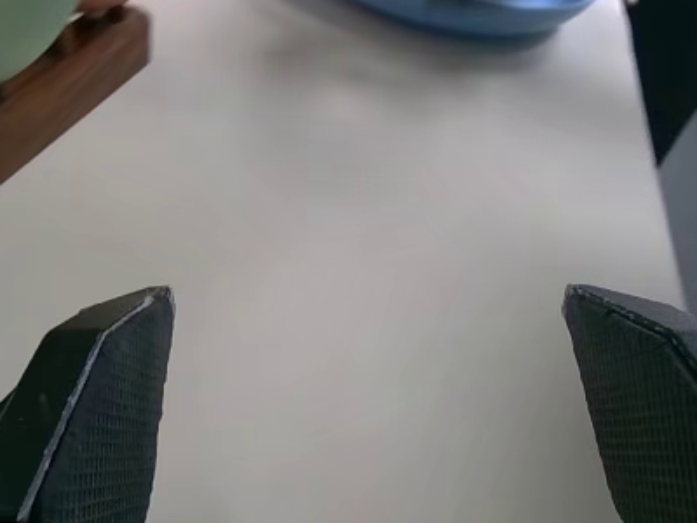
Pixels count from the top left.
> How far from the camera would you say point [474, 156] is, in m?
Around 0.286 m
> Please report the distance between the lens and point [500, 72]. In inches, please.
Around 13.8 in
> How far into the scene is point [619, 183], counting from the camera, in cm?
Around 29.6 cm
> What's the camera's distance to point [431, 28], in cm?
Around 36.8 cm
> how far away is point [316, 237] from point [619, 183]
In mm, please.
Around 145 mm
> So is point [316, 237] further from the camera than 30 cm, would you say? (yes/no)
No
